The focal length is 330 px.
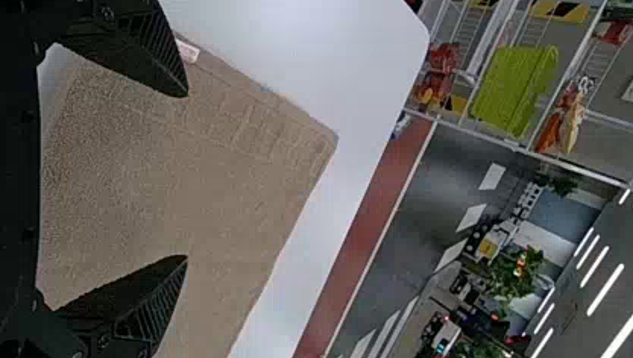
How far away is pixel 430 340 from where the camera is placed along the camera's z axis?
8514 mm

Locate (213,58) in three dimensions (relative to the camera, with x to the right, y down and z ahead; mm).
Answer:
(-90, -105, 284)

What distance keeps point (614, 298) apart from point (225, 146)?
27.043 feet

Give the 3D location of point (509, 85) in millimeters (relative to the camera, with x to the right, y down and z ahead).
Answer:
(765, -371, 1294)

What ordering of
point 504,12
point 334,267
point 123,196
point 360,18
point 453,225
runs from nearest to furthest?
point 123,196 → point 360,18 → point 504,12 → point 334,267 → point 453,225

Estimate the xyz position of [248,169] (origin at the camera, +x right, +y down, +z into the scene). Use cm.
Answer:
(-7.7, -1.1, 37.3)

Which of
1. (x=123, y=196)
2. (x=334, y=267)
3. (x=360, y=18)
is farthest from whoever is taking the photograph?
(x=334, y=267)

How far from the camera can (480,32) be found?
1.75 meters

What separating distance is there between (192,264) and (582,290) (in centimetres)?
1044.6

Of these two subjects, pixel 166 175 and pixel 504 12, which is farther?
pixel 504 12

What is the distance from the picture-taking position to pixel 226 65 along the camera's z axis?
0.973 ft

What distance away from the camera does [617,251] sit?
7.44 meters

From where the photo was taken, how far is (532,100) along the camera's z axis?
1.29 meters

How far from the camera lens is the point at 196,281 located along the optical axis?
1.292 feet

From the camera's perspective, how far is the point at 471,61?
168.7 cm

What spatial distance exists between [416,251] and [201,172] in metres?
4.73

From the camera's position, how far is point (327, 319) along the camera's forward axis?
321.0cm

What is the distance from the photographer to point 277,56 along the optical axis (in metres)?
0.34

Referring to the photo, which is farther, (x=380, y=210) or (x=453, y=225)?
(x=453, y=225)

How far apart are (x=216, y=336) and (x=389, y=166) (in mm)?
2372

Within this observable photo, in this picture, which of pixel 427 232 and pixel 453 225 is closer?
pixel 427 232

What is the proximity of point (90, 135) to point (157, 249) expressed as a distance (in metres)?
0.14

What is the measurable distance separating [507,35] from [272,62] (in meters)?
1.42
